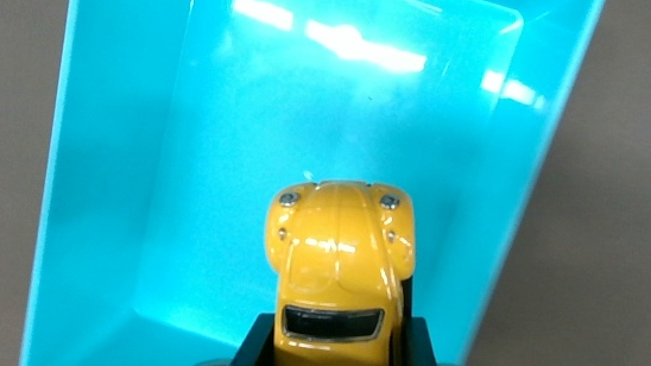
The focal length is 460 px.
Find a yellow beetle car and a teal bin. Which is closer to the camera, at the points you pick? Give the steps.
Yellow beetle car: pixel (337, 235), depth ~ 13.8 cm
Teal bin: pixel (264, 43), depth ~ 31.7 cm
Depths: 13.8 < 31.7
Closer: yellow beetle car
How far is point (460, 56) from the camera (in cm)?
30.6
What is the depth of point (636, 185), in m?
0.317
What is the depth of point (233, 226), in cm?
34.6
